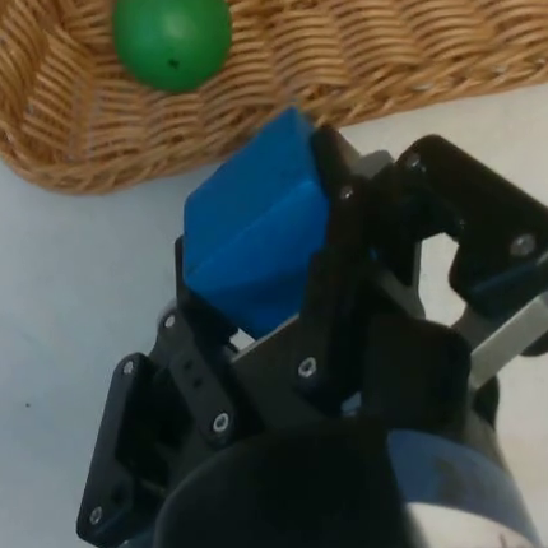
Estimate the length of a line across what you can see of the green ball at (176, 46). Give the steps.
True size ≈ 4.2 cm
Edge pixels: (115, 46), (230, 46)
Apparent size = 230 - 115 = 115 px
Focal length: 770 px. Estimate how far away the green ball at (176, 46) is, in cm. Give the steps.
Depth = focal length · true size / apparent size = 770 · 4.2 / 115 = 28.1 cm
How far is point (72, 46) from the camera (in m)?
0.32
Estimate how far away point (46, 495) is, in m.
0.52
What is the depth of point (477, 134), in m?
0.35
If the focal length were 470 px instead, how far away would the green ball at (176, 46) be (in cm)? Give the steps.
Depth = focal length · true size / apparent size = 470 · 4.2 / 115 = 17.2 cm
